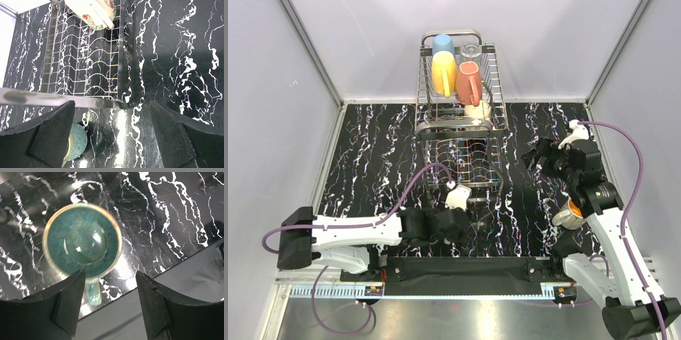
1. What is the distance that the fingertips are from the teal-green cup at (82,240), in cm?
11.5
